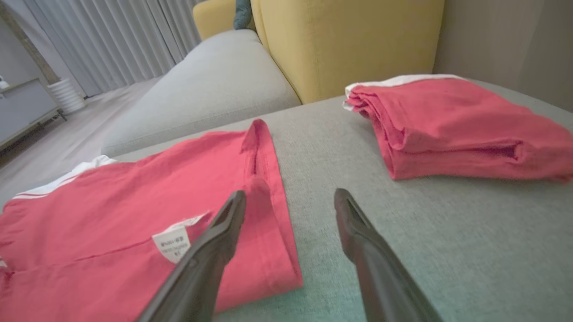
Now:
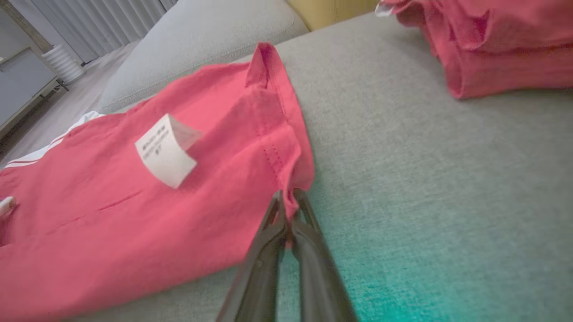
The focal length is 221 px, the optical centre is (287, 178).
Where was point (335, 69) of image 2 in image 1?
[310, 146]
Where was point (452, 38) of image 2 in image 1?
[386, 139]
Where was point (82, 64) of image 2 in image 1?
[85, 97]
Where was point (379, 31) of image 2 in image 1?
[347, 117]
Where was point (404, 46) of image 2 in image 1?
[362, 132]
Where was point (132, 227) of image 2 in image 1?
[138, 264]
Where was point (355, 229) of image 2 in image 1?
[311, 274]
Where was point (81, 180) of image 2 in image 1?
[91, 219]
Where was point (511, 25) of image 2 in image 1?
[419, 137]
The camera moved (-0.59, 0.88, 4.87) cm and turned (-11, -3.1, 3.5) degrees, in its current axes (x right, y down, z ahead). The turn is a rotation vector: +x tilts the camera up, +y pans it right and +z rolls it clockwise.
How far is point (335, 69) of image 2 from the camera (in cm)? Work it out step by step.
Match in image 1: (310, 146)
Lens distortion: small
With the camera's turn undone = (310, 146) rotated by (11, 3.1, -3.5) degrees = (320, 99)
Disparity in y = 99 − 69 = 30 px
Pixels from centre = 99 − 178 = -79 px
Depth = (focal length × move down − pixels from centre × move ahead) / disparity = (221 × 0.88 − (-79) × 4.87) / 30 = (194.48 − (-384.73)) / 30 = 579.21 / 30 = 19.3 cm
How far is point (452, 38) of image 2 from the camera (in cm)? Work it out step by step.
Match in image 1: (386, 139)
Lens distortion: too large to triangulate
Depth by eye ≈ 12.9 cm
